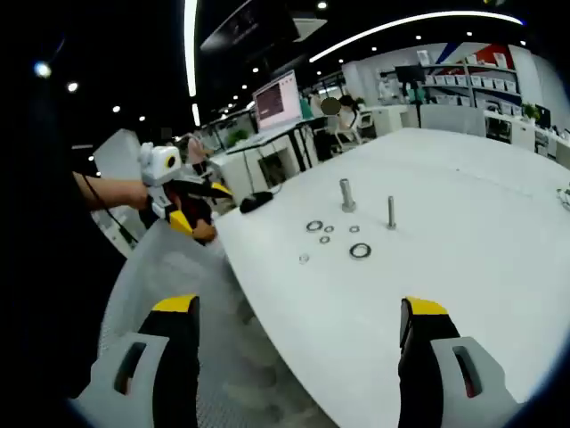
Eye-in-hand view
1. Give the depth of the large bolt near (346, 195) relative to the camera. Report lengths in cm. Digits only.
36.5
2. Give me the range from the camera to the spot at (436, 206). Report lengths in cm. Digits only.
28.9
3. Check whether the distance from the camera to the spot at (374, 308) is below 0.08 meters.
no
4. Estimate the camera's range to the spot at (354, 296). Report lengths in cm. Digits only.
21.5
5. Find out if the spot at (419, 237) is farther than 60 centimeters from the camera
no
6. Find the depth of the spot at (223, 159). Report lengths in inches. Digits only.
96.4
